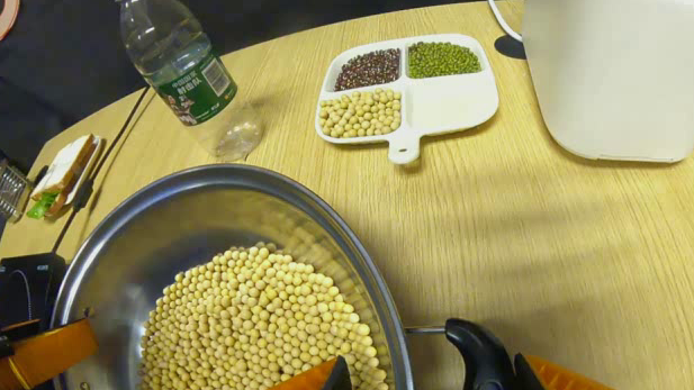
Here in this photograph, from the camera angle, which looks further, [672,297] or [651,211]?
[651,211]

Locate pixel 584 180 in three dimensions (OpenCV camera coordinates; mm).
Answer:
(162, -13, 210)

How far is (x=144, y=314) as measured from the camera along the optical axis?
0.831 ft

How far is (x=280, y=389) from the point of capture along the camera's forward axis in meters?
0.12

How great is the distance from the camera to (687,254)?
0.488 feet

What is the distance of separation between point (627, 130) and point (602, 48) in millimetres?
69

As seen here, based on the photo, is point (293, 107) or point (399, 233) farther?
point (293, 107)

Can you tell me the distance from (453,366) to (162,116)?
0.51 meters

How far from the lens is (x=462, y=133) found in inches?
10.65

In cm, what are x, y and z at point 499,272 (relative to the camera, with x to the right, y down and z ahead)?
(8.9, 5.2, 19.4)

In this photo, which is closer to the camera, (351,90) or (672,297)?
(672,297)

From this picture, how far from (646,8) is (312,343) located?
0.913ft

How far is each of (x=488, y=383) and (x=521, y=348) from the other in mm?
68

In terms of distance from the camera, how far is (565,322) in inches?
6.36

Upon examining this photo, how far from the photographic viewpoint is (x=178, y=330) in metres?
0.24

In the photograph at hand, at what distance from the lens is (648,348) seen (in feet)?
0.43

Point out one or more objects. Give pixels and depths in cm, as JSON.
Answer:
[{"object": "divided dish", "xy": [406, 96], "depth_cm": 29.3}, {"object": "toaster", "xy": [631, 62], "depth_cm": 13.4}]

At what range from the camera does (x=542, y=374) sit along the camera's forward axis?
0.11 meters
